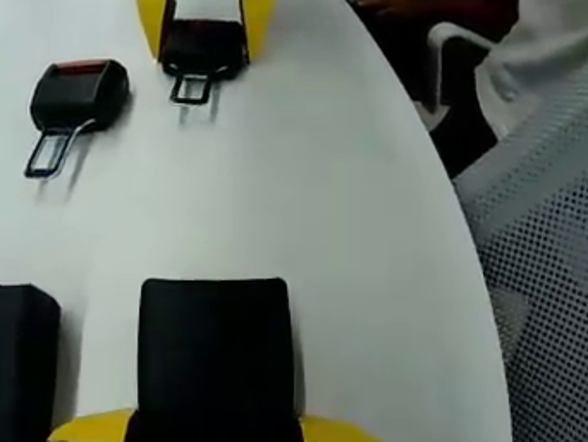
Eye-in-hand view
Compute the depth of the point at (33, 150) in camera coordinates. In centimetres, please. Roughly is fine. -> approximately 16 cm
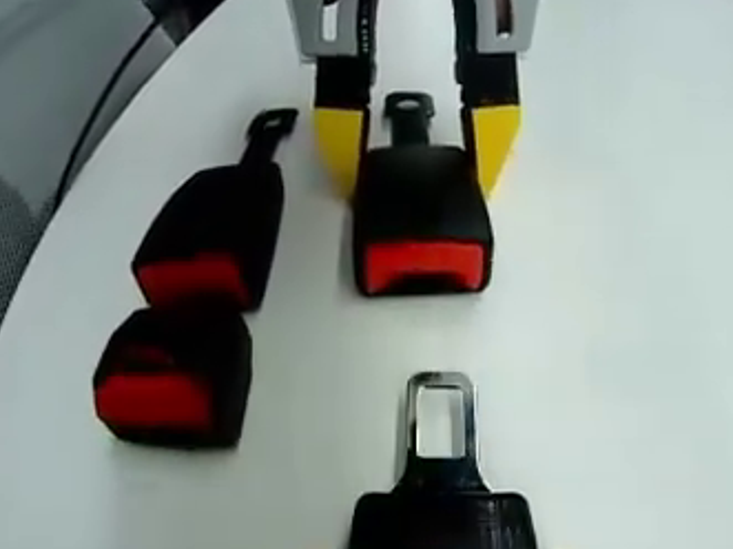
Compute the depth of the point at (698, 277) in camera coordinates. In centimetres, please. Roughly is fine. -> approximately 19 cm
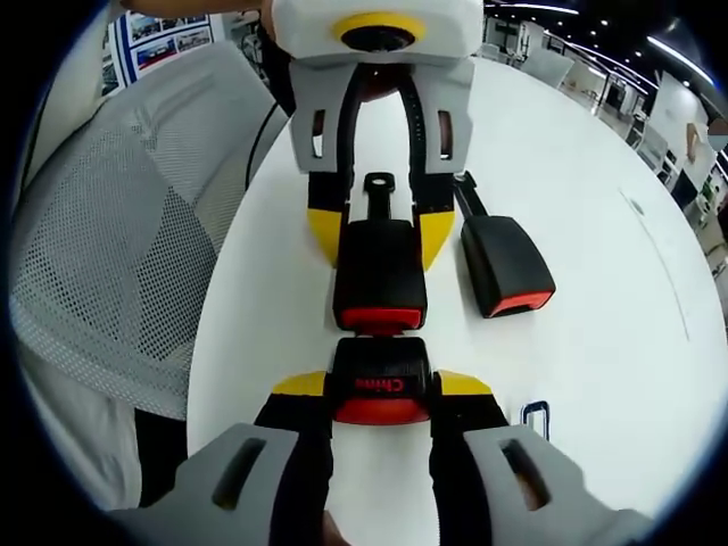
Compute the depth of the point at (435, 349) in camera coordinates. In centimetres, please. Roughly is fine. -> approximately 14 cm
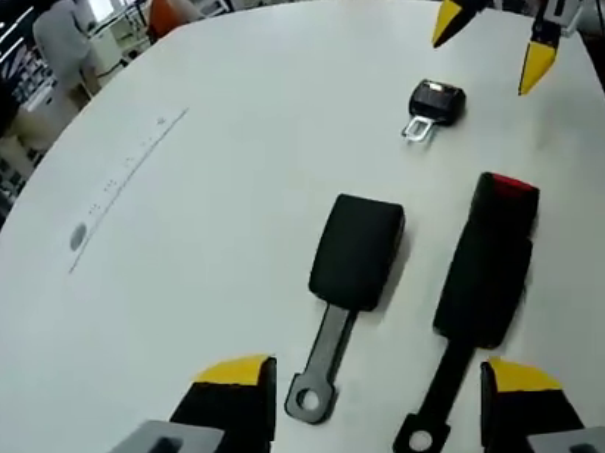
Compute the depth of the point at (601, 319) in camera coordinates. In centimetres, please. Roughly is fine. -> approximately 14 cm
